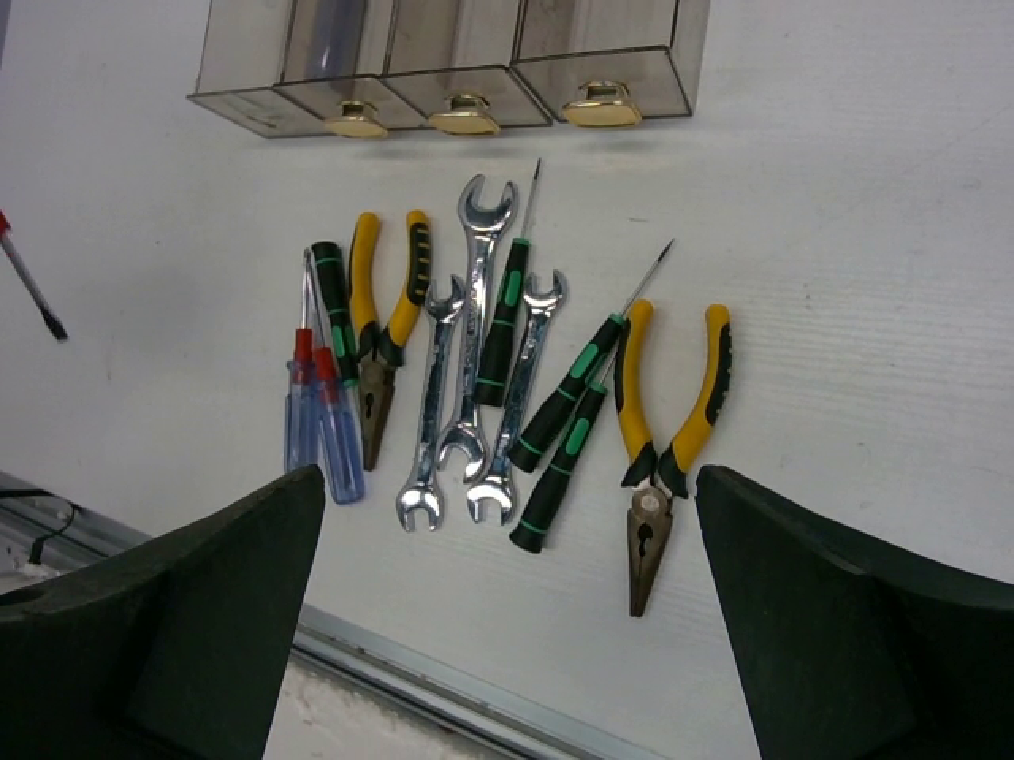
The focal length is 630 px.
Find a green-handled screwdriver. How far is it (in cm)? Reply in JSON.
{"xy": [547, 423], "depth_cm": 34.0}
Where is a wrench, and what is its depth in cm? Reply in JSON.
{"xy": [495, 486], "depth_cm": 36.1}
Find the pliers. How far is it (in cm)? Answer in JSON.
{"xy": [656, 478], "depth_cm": 31.8}
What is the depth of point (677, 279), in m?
0.325
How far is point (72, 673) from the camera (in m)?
0.065
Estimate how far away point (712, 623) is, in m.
0.307
